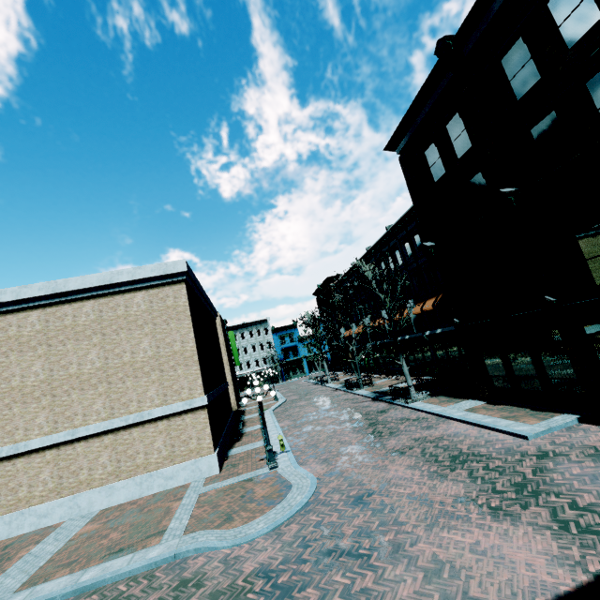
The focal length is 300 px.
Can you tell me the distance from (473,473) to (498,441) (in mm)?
2559

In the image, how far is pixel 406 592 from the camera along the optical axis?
529 cm

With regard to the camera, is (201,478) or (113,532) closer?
(113,532)

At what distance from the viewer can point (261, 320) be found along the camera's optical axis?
6262 centimetres

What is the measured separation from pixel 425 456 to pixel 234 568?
7018mm

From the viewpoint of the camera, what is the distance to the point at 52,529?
471 inches

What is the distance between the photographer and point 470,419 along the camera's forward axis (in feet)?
41.9

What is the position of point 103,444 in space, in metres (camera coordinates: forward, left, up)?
(13.41, 8.78, -6.48)

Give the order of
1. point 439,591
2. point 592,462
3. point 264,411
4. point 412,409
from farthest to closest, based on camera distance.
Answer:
point 264,411
point 412,409
point 592,462
point 439,591

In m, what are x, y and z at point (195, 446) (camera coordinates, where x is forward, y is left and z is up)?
(13.96, 4.86, -6.83)

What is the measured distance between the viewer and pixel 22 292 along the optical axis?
1399 centimetres

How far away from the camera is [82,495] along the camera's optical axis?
12.8 metres

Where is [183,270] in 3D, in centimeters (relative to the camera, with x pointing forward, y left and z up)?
(1538, 598, 151)

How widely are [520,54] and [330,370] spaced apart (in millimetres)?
55939

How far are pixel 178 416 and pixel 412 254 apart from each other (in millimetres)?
21048

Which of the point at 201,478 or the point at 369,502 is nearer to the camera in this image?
the point at 369,502

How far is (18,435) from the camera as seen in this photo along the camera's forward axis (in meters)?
13.0

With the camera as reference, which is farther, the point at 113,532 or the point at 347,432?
the point at 347,432

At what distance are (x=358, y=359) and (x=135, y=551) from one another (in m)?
22.4

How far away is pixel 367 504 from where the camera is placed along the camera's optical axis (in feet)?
27.6

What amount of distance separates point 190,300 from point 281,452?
9.10 meters

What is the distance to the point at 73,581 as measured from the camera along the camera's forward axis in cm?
787

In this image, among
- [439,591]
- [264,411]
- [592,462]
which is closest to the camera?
[439,591]
